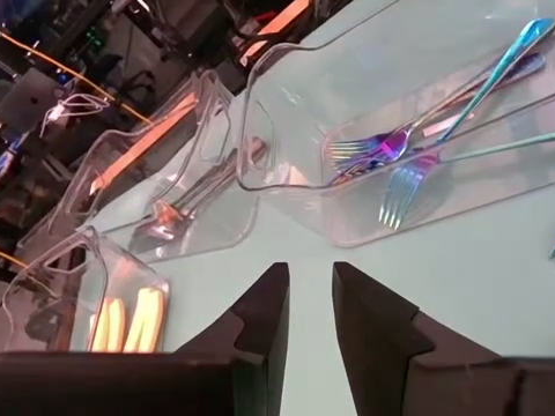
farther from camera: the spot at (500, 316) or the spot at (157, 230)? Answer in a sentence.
Between the spot at (500, 316) and the spot at (157, 230), the more distant from the lens is the spot at (157, 230).

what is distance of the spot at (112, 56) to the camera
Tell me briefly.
The depth at the spot at (112, 56) is 3390 mm.

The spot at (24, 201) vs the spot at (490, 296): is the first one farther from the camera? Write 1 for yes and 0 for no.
1

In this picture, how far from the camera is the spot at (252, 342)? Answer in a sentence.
The range from the camera to the spot at (252, 342) is 61 mm.

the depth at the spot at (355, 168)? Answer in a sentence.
The z-distance from the camera to the spot at (355, 168) is 344 mm.

